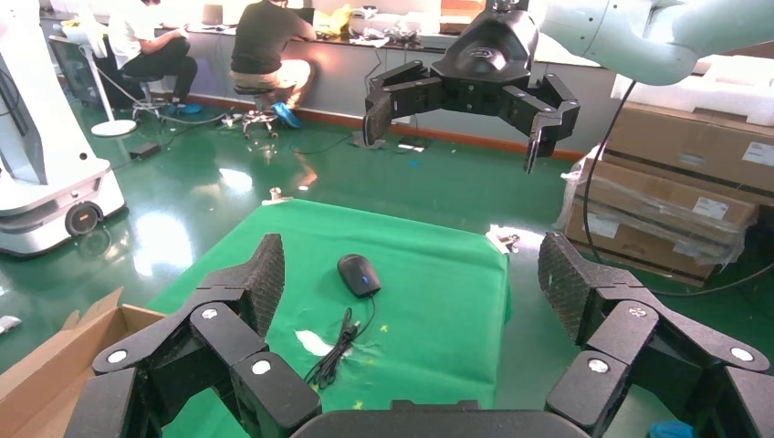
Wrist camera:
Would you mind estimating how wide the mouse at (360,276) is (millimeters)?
62 mm
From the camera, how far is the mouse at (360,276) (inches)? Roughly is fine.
29 in
